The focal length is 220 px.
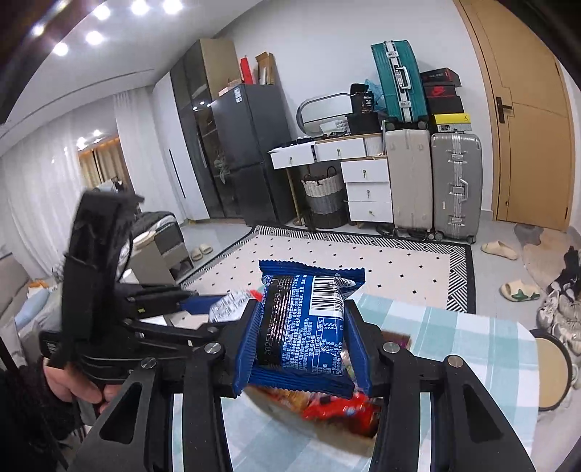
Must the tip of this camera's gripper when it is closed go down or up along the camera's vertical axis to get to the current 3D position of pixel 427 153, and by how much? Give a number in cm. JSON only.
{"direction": "up", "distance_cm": 67.2}

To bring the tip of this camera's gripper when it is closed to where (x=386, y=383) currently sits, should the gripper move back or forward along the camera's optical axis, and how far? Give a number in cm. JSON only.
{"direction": "back", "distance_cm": 6.9}

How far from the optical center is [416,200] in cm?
140.1

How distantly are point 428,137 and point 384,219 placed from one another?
0.730m

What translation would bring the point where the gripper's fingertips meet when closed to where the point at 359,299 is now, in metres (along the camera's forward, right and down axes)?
(0.350, 0.130, 0.073)

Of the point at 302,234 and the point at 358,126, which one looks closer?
the point at 358,126

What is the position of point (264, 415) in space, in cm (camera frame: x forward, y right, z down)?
(27.8, -5.7, 26.0)

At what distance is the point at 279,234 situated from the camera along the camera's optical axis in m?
2.143

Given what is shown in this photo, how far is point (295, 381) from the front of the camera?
99mm

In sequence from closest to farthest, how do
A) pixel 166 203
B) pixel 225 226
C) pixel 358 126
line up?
pixel 358 126
pixel 225 226
pixel 166 203

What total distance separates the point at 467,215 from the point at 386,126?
2.715 feet

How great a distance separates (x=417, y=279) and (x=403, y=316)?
866 mm

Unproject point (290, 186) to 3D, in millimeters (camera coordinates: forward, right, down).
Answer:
(2035, -95, -609)

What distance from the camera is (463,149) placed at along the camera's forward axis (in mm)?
998

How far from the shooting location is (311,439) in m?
0.231

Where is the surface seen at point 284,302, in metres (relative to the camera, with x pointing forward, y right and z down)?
(0.111, -0.008, 0.026)

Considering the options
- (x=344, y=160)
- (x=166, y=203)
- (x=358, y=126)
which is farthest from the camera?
(x=166, y=203)

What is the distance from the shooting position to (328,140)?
1.557 metres

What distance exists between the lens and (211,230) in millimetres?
2766

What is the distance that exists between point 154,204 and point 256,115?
2.271 m

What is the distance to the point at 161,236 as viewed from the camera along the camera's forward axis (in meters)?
1.578

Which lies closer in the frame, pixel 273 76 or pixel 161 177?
pixel 273 76

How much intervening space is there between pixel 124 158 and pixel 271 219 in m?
2.540

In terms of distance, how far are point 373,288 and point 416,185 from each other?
78.9 centimetres

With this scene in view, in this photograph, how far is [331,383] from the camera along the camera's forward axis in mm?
98

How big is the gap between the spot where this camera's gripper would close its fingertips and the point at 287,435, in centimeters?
26.0

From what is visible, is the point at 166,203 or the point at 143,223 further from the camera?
the point at 166,203
